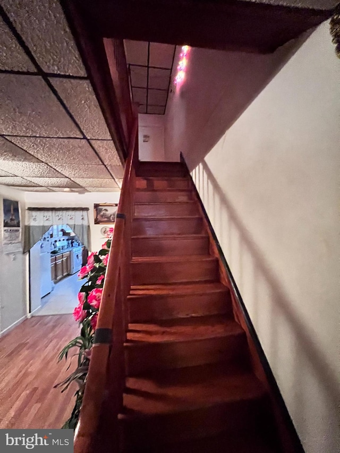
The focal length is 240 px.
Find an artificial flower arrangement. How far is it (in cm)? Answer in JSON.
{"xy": [86, 323], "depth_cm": 168.1}
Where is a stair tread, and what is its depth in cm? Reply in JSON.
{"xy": [188, 389], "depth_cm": 150.0}
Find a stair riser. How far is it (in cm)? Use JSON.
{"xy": [194, 425], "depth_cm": 140.5}
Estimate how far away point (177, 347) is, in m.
1.669
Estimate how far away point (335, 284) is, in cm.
106.0
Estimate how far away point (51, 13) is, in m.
0.989
